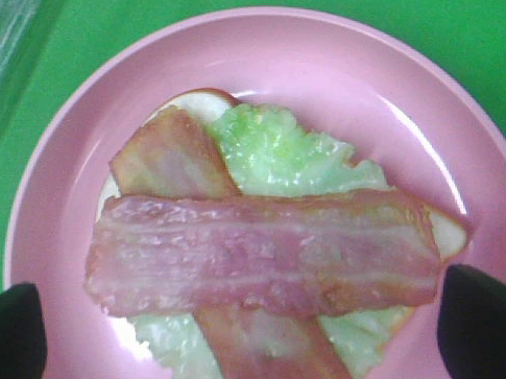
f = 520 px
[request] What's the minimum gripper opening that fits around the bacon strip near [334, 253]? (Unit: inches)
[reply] 1.6 inches
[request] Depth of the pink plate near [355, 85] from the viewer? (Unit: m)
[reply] 0.208 metres
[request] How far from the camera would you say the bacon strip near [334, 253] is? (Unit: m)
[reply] 0.191 metres
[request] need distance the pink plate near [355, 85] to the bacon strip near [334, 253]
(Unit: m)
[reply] 0.068 metres
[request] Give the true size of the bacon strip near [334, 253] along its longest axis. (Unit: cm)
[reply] 13.3 centimetres
